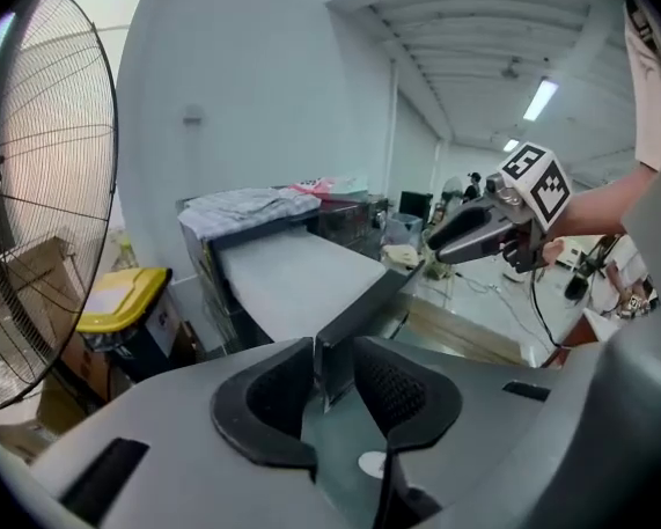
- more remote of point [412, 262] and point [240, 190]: point [412, 262]
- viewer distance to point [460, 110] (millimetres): 2496
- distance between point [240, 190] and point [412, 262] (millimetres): 1111
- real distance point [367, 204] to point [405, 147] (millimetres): 3091
